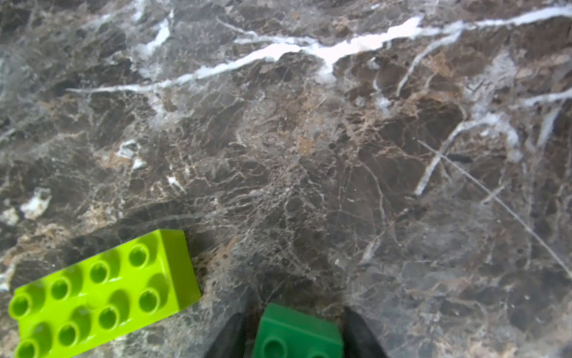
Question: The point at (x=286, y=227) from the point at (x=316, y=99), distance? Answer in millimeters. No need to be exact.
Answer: 64 mm

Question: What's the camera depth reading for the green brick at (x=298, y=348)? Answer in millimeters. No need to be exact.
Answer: 77 mm

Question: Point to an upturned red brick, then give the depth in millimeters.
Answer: I don't see an upturned red brick.

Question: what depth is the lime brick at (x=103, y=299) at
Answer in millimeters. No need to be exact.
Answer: 89 mm

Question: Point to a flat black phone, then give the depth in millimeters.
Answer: I don't see a flat black phone.

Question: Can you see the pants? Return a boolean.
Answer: false

